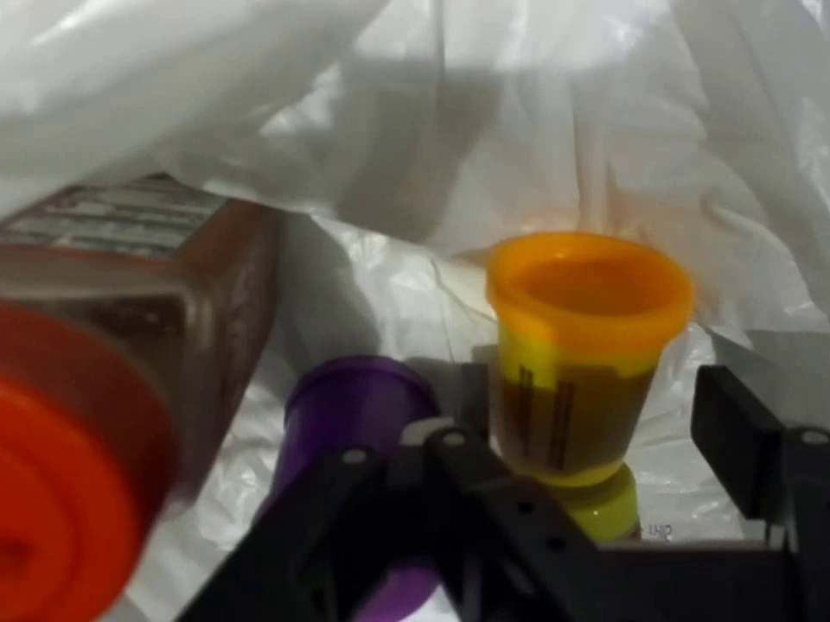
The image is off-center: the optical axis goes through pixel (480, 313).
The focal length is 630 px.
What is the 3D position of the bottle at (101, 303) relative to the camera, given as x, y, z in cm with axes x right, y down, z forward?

-5.3, -0.2, 8.8

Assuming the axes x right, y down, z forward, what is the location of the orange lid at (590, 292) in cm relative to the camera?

2.7, -0.5, 15.1

